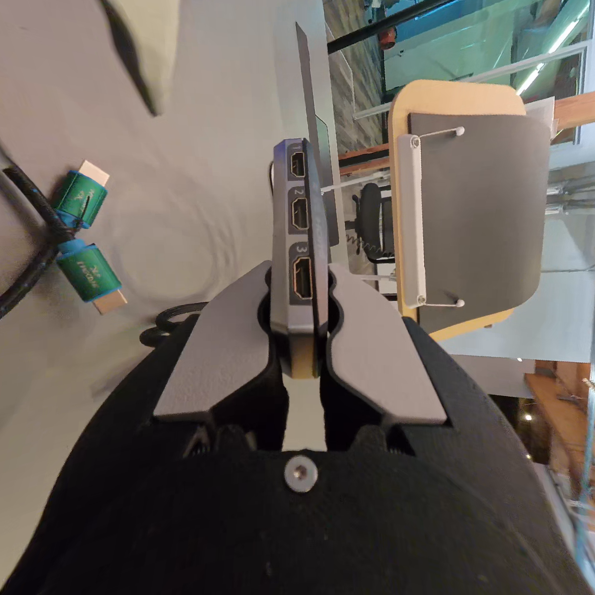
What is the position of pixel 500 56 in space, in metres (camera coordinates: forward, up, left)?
(3.987, 3.730, -3.141)

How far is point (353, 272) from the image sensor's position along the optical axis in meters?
3.51

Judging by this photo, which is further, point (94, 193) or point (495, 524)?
point (94, 193)

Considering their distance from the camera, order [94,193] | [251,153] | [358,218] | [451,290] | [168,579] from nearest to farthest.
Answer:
[168,579] < [94,193] < [251,153] < [451,290] < [358,218]

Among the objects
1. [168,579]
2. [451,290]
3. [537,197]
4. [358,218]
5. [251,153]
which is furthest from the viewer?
[358,218]

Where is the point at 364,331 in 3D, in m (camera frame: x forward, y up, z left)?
(0.087, -0.010, -0.022)

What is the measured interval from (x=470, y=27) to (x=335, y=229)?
5.96 meters

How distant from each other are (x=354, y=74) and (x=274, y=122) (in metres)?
4.61

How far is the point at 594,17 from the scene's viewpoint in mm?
2518

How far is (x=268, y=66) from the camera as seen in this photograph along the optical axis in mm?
359

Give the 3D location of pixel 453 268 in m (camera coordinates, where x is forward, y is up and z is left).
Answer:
(0.378, 0.043, -0.221)

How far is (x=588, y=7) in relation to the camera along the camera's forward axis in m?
2.71

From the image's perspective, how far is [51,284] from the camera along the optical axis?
150 mm

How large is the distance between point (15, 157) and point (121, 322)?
102 millimetres

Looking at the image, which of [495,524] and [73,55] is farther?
[73,55]

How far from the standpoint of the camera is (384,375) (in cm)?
7.3

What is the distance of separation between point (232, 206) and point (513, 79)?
18.824ft

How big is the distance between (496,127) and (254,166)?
1.119ft

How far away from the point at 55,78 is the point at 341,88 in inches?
152.83

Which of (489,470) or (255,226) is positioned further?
(255,226)

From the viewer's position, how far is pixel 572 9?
116.11 inches

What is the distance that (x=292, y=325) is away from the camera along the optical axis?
0.253 feet

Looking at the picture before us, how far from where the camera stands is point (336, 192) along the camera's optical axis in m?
0.62
